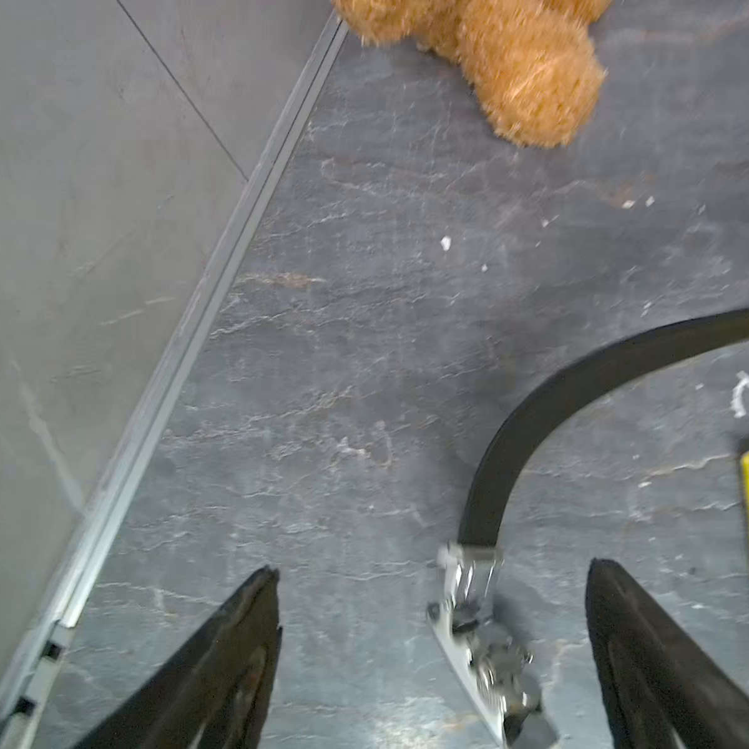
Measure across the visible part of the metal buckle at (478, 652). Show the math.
Real size ≈ 3.6 cm
Endpoints: (449, 662), (515, 640)
Size in the image = √((515 − 449)² + (662 − 640)²) = 70 px
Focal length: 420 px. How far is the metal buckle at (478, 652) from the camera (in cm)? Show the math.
Distance = focal length × real size / size in the image = 420 × 3.6 / 70 = 21.6 cm
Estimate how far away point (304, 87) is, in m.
0.41
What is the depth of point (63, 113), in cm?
25.6
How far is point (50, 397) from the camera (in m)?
0.28
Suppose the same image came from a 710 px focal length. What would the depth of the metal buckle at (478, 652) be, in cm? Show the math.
Distance = focal length × real size / size in the image = 710 × 3.6 / 70 = 36.5 cm
